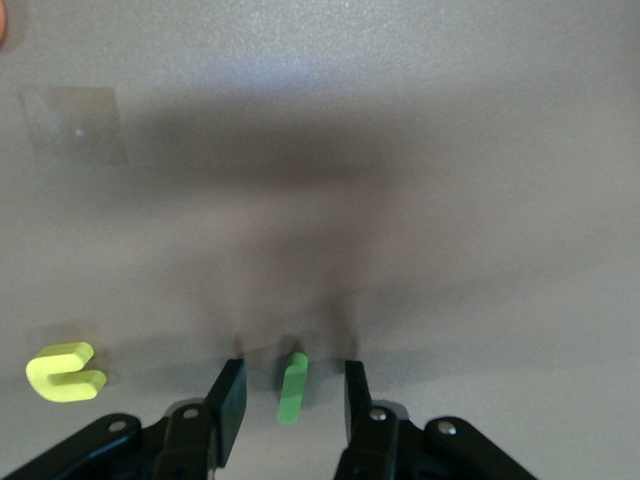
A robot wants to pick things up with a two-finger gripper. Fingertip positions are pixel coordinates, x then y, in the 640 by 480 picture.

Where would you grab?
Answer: [[255, 381], [330, 389]]

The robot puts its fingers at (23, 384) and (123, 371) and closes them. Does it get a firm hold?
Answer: Yes

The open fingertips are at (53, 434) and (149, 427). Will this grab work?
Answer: No

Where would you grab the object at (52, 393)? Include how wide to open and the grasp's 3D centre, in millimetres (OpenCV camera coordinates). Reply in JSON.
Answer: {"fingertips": [[15, 376], [122, 363]], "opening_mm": 46, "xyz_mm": [-104, 53, 157]}

